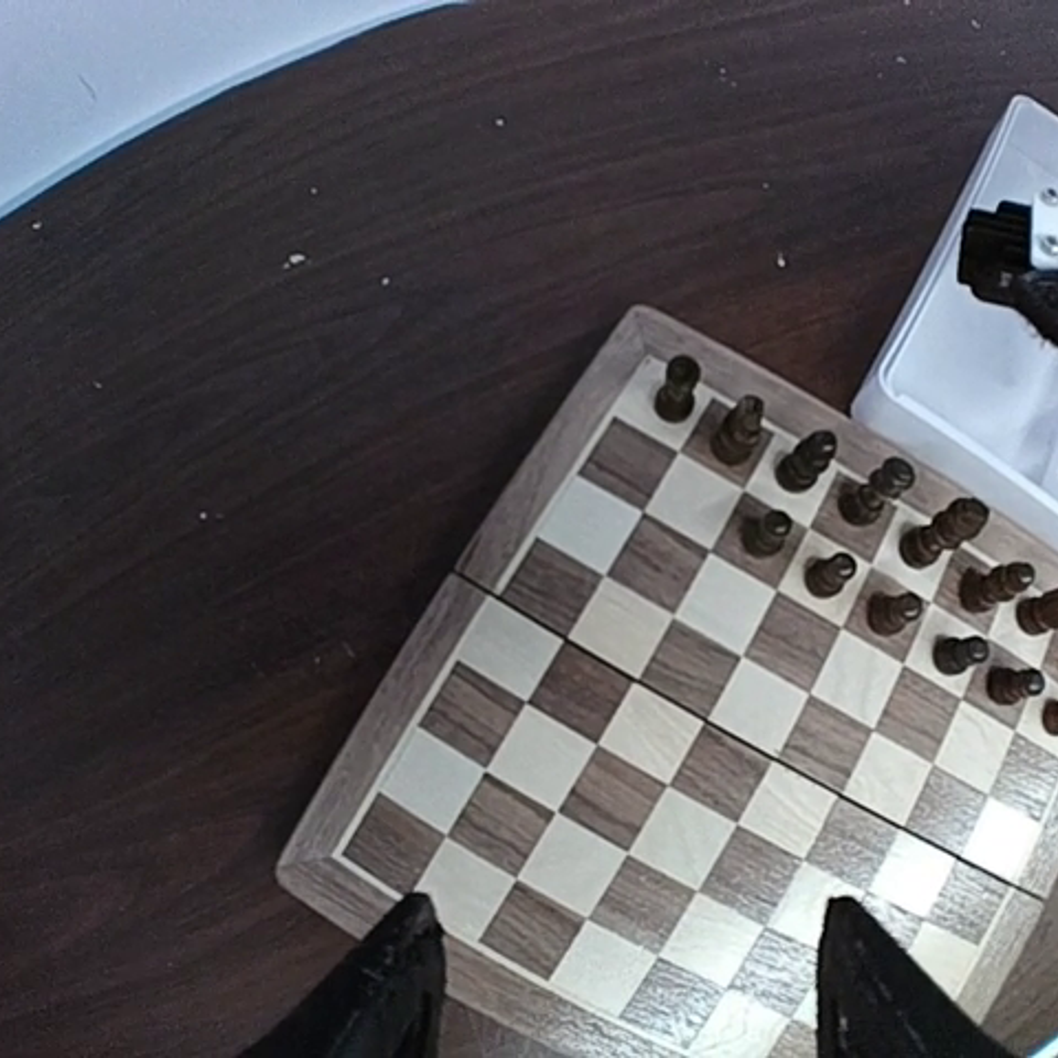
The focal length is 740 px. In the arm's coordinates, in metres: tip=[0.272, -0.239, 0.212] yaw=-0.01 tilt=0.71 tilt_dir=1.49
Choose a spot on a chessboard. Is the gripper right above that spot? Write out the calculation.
Chessboard: pixel (631, 750)
Spot straight below the gripper: (603, 828)
Error right in the picture ≈ 0.010 m
Error up in the picture ≈ 0.030 m
Picture right, in the arm's axes = (cos(yaw), sin(yaw)) = (cos(-0.01), sin(-0.01)) = (1.000, -0.010)
Picture up, in the arm's axes = (-sin(yaw), cos(yaw)) = (0.010, 1.000)
Move = error right · picture right + error up · picture up = 0.010 · (1.000, -0.010) + 0.030 · (0.010, 1.000) = (0.010, 0.030) m
Target = tip + move = (0.272, -0.239) + (0.010, 0.030) = (0.282, -0.209) m
Distance to move = √(0.010² + 0.030²) = 0.032 m
Lined up (within 0.02 m)? 0.032 ≥ 0.02, so no
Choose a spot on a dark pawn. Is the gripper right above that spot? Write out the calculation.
Dark pawn: pixel (675, 402)
Spot straight below the gripper: (603, 828)
Error right in the picture ≈ 0.025 m
Error up in the picture ≈ 0.164 m
Picture right, in the arm's axes = (cos(yaw), sin(yaw)) = (cos(-0.01), sin(-0.01)) = (1.000, -0.010)
Picture up, in the arm's axes = (-sin(yaw), cos(yaw)) = (0.010, 1.000)
Move = error right · picture right + error up · picture up = 0.025 · (1.000, -0.010) + 0.164 · (0.010, 1.000) = (0.027, 0.164) m
Target = tip + move = (0.272, -0.239) + (0.027, 0.164) = (0.299, -0.075) m
Distance to move = √(0.027² + 0.164²) = 0.166 m
Lined up (within 0.02 m)? 0.166 ≥ 0.02, so no
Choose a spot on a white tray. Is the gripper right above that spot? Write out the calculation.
White tray: pixel (968, 391)
Spot straight below the gripper: (603, 828)
Error right in the picture ≈ 0.180 m
Error up in the picture ≈ 0.200 m
Picture right, in the arm's axes = (cos(yaw), sin(yaw)) = (cos(-0.01), sin(-0.01)) = (1.000, -0.010)
Picture up, in the arm's axes = (-sin(yaw), cos(yaw)) = (0.010, 1.000)
Move = error right · picture right + error up · picture up = 0.180 · (1.000, -0.010) + 0.200 · (0.010, 1.000) = (0.182, 0.198) m
Target = tip + move = (0.272, -0.239) + (0.182, 0.198) = (0.454, -0.041) m
Distance to move = √(0.182² + 0.198²) = 0.269 m
Lined up (within 0.02 m)? 0.269 ≥ 0.02, so no
